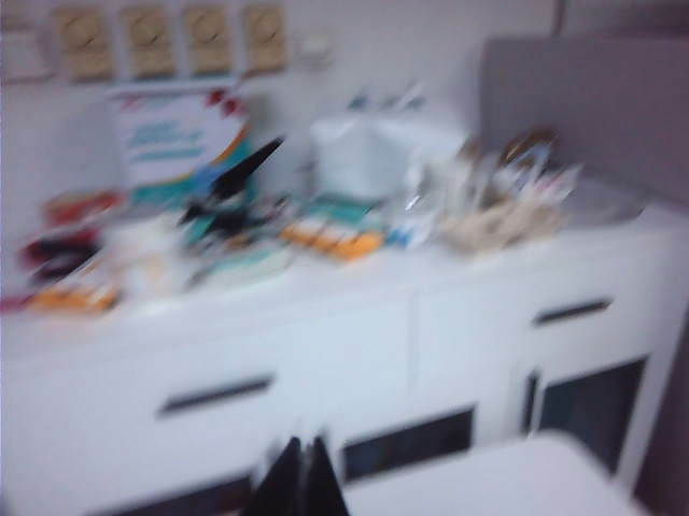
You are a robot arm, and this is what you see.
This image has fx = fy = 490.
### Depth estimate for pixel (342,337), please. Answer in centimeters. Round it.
72

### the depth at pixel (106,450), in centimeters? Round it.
67

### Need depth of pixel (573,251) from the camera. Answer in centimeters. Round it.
79

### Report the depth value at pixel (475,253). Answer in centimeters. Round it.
77

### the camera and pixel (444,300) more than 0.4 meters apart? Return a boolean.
true

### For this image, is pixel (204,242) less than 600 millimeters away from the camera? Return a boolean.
false

